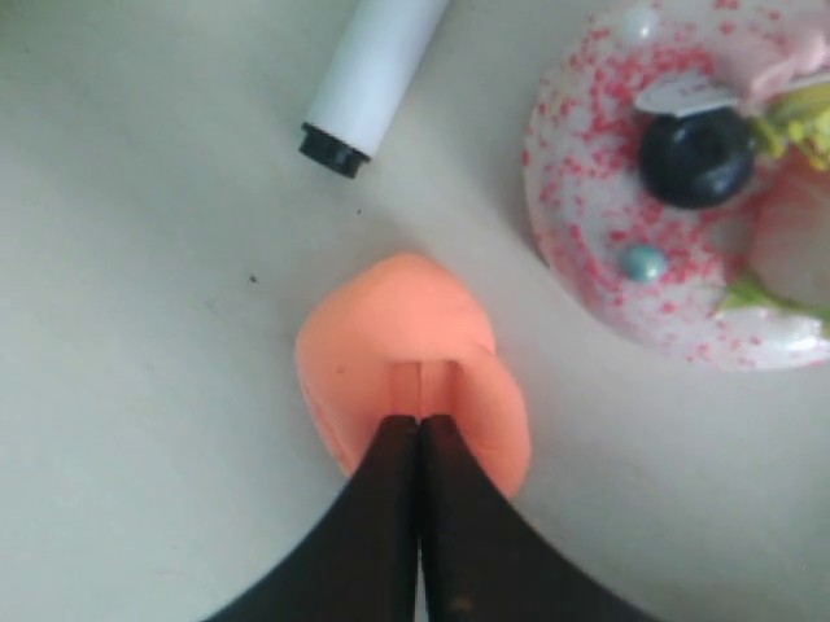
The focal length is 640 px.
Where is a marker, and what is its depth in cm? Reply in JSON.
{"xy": [387, 38], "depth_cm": 12.1}
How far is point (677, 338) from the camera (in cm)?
9.9
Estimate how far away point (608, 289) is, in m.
0.099
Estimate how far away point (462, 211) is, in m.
0.134
